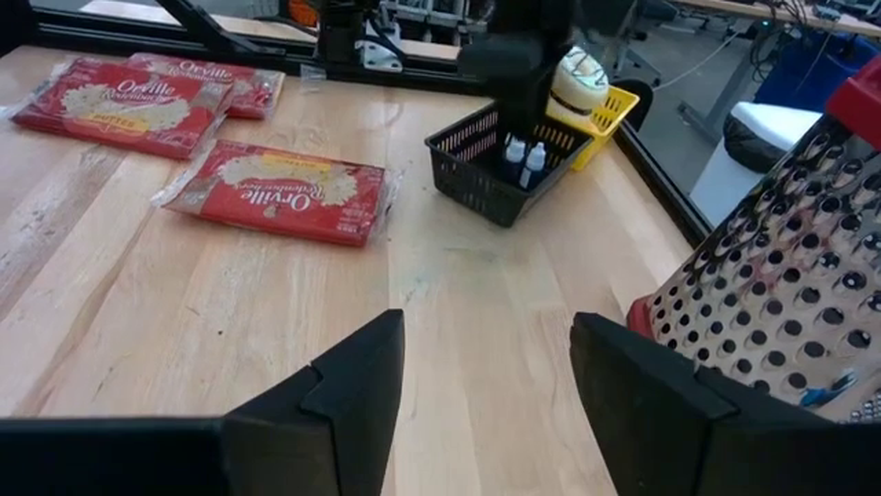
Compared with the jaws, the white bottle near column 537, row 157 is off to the right.
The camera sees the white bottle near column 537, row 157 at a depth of 44 cm.
